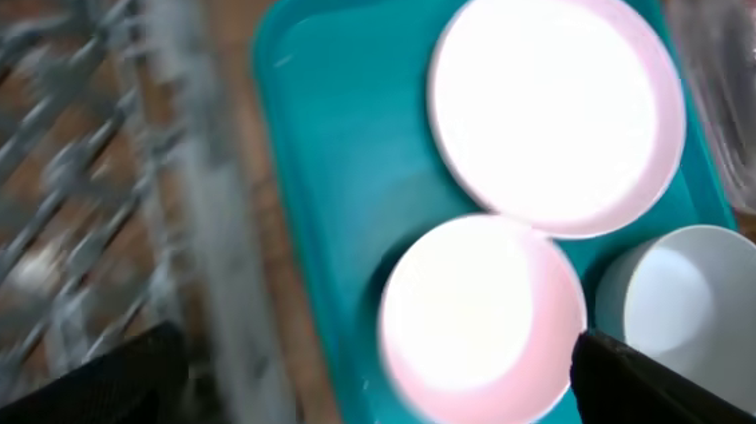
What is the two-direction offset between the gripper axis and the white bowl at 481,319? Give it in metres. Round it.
right 0.06 m, down 0.13 m
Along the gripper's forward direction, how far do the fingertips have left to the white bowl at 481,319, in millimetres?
147 mm
